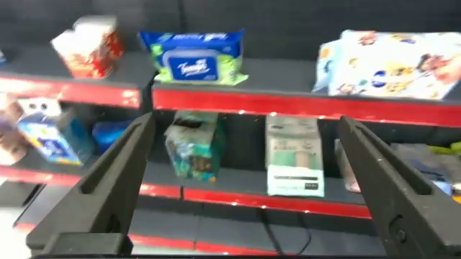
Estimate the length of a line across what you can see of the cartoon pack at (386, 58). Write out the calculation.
Physical size ≈ 11.6 cm
Opposite edges: (386, 97), (387, 32)
Size in the image = √((387 − 386)² + (97 − 32)²) = 65 px
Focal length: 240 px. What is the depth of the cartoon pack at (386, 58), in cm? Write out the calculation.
Depth = focal length × physical size ÷ size in the image = 240 × 11.6 ÷ 65 = 42.8 cm
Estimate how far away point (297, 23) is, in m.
0.646
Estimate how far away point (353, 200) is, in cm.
75.1
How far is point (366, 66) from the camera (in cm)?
41.8
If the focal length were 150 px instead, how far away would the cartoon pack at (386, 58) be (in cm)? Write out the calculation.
Depth = focal length × physical size ÷ size in the image = 150 × 11.6 ÷ 65 = 26.8 cm
